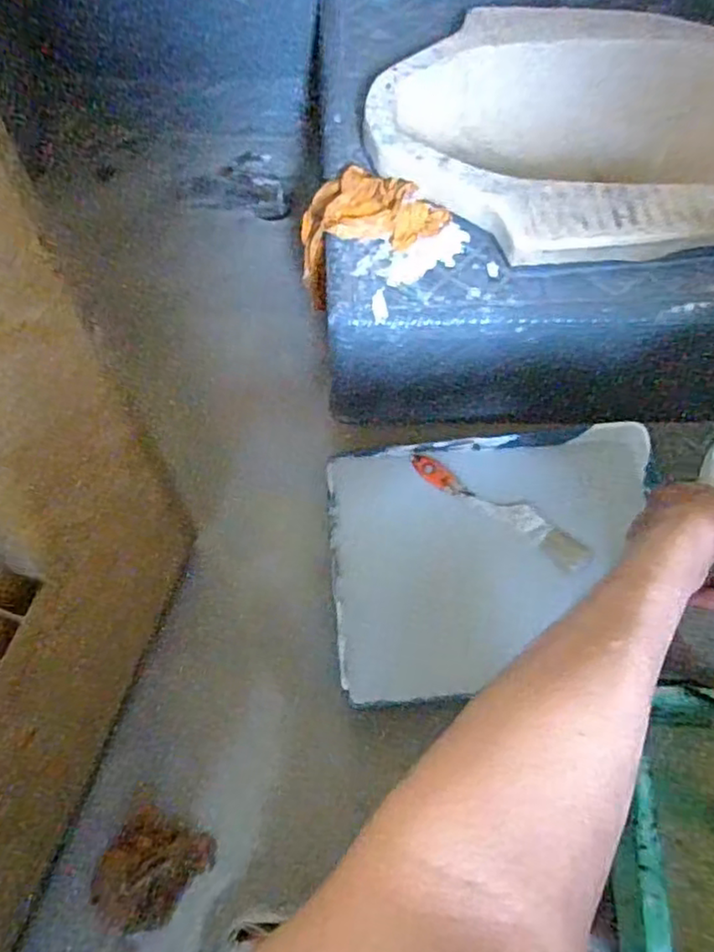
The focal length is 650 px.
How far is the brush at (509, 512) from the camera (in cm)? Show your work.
Edges: (414, 452), (586, 561)
True size parallel to the image plane ~ 22.6 cm
Size in pixels = sqrt((586 - 414)**2 + (561 - 452)**2) = 204 px
Distance = focal length * true size / size in pixels = 650 * 22.6 / 204 = 72.0 cm
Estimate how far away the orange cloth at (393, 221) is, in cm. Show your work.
Edges: (310, 299), (446, 209)
True size parallel to the image plane ~ 18.5 cm
Size in pixels = sqrt((446 - 310)**2 + (299 - 209)**2) = 163 px
Distance = focal length * true size / size in pixels = 650 * 18.5 / 163 = 73.8 cm
